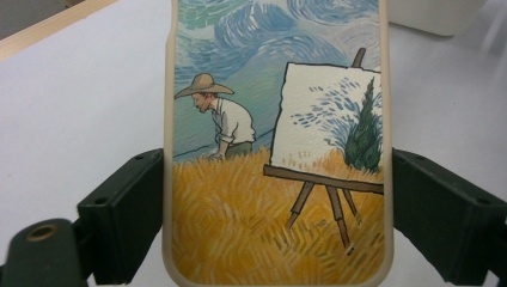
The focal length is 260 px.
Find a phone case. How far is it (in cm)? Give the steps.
Location: (279, 187)
Edge pixels: (165, 142), (390, 142)
Span in the image = 390 - 165 = 225 px
Actual span ≈ 7.3 cm
Distance from the camera = focal length · actual span / span in the image = 260 · 7.3 / 225 = 8.4 cm
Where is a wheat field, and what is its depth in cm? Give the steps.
Location: (237, 248)
Edge pixels: (172, 215), (383, 218)
Span in the image = √((383 - 172)² + (218 - 215)²) = 211 px
Actual span ≈ 6.7 cm
Distance from the camera = focal length · actual span / span in the image = 260 · 6.7 / 211 = 8.3 cm
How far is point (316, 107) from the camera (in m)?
0.083
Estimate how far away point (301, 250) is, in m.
0.080
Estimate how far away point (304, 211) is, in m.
0.081
